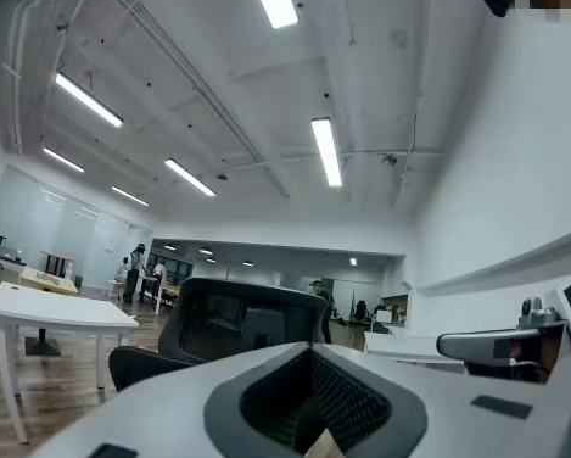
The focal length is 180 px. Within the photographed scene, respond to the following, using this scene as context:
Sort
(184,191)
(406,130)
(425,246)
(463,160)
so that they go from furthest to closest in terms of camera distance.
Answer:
1. (184,191)
2. (425,246)
3. (406,130)
4. (463,160)

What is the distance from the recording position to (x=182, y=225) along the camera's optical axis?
5.810 m

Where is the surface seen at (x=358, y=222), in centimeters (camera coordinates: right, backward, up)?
(151.1, -365.1, 16.6)

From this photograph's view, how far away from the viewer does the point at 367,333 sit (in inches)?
76.58

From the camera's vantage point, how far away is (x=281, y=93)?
2.154 m

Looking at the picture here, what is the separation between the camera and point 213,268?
19.732 feet

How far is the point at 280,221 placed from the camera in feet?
14.411

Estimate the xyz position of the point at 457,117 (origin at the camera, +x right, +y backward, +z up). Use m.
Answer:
(1.764, -1.357, 1.292)

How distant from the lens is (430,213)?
230.2cm

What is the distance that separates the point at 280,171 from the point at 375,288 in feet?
15.263

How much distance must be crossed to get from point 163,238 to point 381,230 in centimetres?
676.7

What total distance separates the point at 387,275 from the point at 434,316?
3.391 m

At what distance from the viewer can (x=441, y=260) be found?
1761 mm

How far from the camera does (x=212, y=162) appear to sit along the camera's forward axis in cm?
412.5

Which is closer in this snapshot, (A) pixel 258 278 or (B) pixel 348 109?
(B) pixel 348 109

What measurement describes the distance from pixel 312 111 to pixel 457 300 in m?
2.975

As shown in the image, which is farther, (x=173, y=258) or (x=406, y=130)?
(x=173, y=258)

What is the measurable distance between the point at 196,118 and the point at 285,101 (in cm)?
171.1

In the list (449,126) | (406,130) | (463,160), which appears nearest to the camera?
(463,160)

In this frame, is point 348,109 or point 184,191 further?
point 184,191

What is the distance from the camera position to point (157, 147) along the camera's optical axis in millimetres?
3827

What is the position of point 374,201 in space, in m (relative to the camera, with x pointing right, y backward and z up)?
(1.882, -3.676, 0.630)

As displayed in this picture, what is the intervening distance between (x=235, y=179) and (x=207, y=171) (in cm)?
75.1
